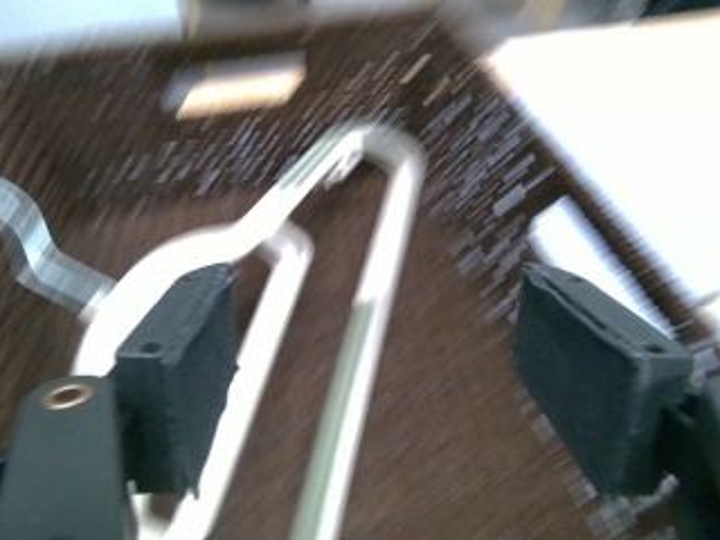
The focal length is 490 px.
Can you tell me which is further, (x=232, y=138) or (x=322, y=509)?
(x=232, y=138)

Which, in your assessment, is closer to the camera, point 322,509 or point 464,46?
point 322,509

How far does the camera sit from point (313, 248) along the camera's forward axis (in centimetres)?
32.2

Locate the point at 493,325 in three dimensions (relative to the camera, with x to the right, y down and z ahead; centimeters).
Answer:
(7.9, 3.3, 29.7)

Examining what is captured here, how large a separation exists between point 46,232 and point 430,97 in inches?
9.98

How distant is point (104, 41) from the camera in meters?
0.250

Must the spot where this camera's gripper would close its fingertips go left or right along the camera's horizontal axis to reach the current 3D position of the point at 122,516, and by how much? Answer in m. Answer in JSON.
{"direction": "left", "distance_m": 0.025}

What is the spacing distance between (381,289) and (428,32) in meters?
0.160

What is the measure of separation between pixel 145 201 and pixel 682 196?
0.396 m

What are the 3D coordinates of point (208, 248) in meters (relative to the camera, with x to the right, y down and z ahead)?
(-0.078, -0.011, 0.246)

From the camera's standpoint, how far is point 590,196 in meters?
0.204

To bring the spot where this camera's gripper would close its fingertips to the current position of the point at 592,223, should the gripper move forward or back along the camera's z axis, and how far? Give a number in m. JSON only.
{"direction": "forward", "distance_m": 0.091}

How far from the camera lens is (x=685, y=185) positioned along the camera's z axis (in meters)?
0.392

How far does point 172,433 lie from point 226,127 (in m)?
0.273

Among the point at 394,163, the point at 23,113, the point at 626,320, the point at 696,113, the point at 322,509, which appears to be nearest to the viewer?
the point at 626,320

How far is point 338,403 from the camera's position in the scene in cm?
26.1

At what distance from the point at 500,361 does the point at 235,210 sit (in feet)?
0.649

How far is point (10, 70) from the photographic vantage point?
0.238 meters

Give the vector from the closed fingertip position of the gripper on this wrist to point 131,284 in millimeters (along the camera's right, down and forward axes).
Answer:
(-106, -1, 103)

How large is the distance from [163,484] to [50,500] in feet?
0.079

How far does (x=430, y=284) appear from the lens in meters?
0.312

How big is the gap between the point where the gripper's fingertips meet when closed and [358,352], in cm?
17.1

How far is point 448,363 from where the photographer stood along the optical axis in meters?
0.281

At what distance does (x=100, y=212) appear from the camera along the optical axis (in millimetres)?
323

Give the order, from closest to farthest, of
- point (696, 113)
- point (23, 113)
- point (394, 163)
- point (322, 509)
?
point (322, 509) → point (23, 113) → point (394, 163) → point (696, 113)

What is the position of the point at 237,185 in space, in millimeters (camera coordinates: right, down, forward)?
(-88, -60, 343)
